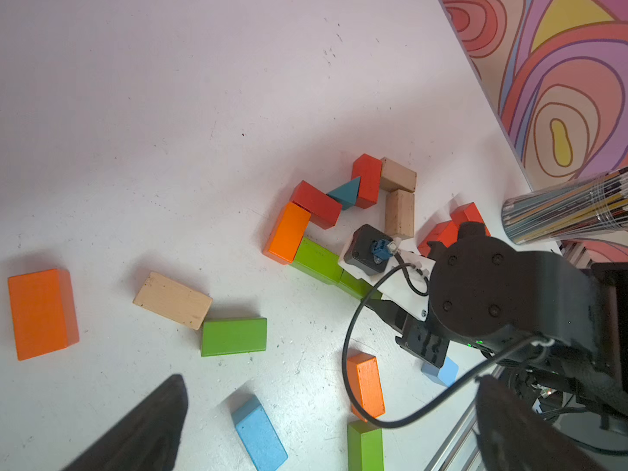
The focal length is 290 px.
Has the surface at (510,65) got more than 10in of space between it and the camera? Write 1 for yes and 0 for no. 1
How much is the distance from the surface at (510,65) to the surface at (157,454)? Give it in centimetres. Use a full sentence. The surface at (157,454) lies at a distance from the surface at (510,65) of about 74.5cm.
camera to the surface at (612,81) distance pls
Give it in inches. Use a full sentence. The surface at (612,81) is at a depth of 17.7in.
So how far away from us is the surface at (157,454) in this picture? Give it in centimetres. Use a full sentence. The estimated depth of the surface at (157,454) from the camera is 8.5cm.
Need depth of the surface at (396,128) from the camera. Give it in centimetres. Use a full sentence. The surface at (396,128) has a depth from the camera of 44.3cm.
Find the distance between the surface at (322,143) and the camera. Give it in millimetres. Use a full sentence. From the lens, the surface at (322,143) is about 388mm away.
